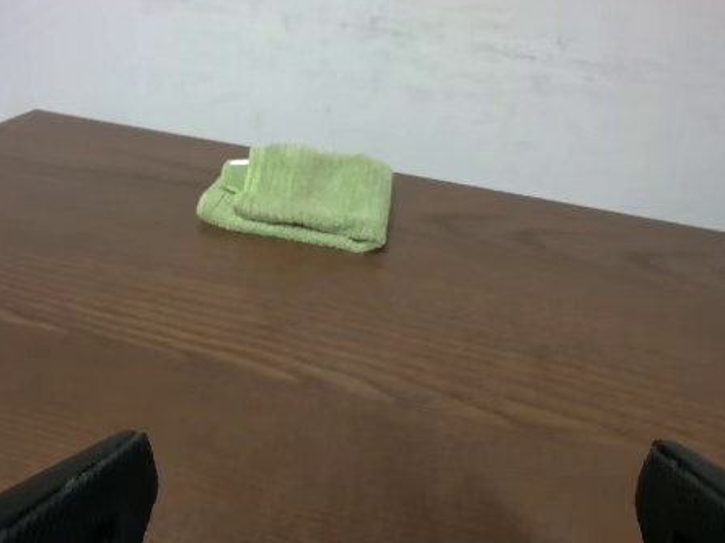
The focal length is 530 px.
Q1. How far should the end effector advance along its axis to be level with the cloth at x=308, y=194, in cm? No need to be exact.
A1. About 39 centimeters.

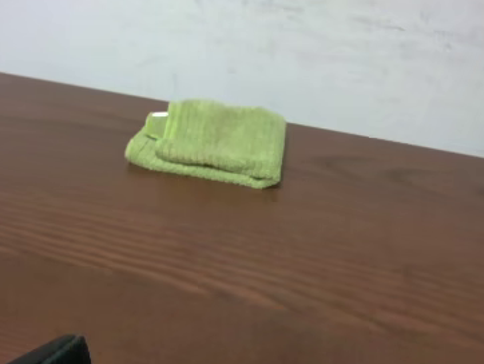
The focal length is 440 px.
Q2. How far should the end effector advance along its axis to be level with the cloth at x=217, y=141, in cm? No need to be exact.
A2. About 39 centimeters.

